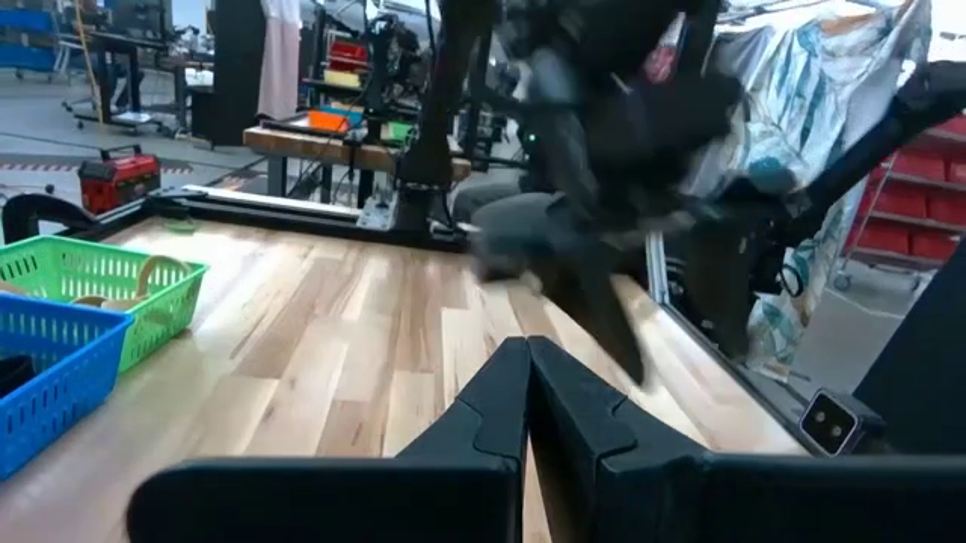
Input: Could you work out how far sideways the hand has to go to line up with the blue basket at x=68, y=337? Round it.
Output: Left: 0.30 meters.
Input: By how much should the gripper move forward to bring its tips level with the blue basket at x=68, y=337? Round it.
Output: 0.20 meters.
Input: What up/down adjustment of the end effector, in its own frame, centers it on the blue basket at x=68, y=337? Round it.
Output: Down: 0.10 meters.
